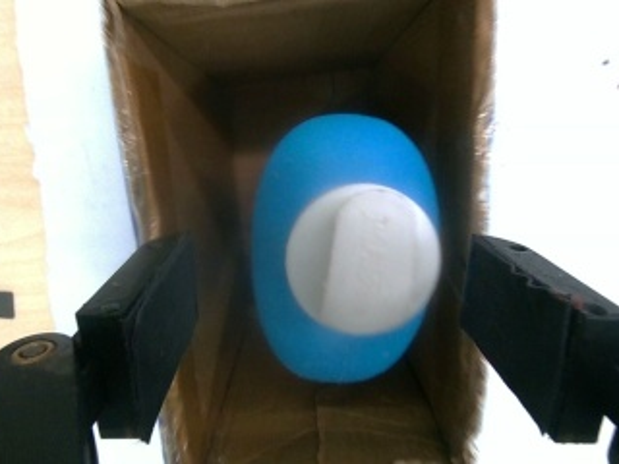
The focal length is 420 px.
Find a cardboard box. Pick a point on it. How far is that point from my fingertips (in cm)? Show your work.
Where the fingertips would meet: pixel (324, 260), depth ≈ 11.4 cm
Cardboard box: pixel (240, 43), depth ≈ 15.8 cm
Forward = object depth − fingertip depth = 15.8 − 11.4 = 4.4 cm
Right of the fingertips ≈ -2.8 cm
Down from the fingertips ≈ -7.9 cm
Total distance = √(forward² + right² + down²) = √(4.4² + (-2.8)² + (-7.9)²) = 9.5 cm
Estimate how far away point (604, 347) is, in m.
0.066
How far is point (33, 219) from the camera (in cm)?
31.0
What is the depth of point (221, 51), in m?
0.168
